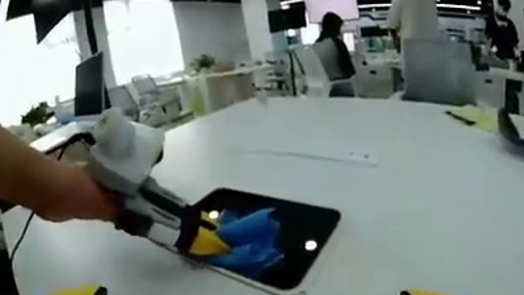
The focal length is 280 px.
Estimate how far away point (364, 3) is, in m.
5.23
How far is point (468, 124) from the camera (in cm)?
60.4
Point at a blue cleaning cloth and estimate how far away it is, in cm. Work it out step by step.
Pixel: (252, 233)
Endpoints: (241, 216), (245, 276)
Apparent size = sqrt((245 - 241)**2 + (276 - 216)**2) = 60 px
Physical size ~ 7.0 cm
Depth = focal length * physical size / apparent size = 280 * 7.0 / 60 = 32.7 cm
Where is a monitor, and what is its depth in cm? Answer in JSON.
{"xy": [339, 3], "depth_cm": 253.1}
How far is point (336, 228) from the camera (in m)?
0.34
